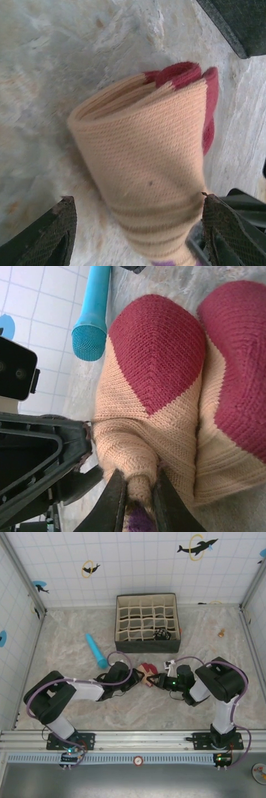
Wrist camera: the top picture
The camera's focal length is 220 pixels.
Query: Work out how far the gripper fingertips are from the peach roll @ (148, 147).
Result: approximately 2.8 cm
